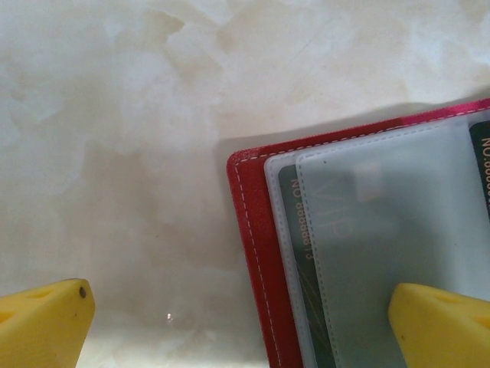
* **fingertip-to-credit card located at x=288, y=176 displacement (centimeters; positive means right and up and forward):** [+1.4, +3.5, +1.4]
* **move to the red card holder located at x=246, y=172 in tool frame (centimeters; positive means right and up and forward):** [+0.1, +3.4, +1.9]
* **the wallet located at x=349, y=214 lateral position vs fingertips (centimeters; positive means right):** +3.2
* **remaining gripper advance to the wallet located at x=349, y=214 (centimeters):** 0.9
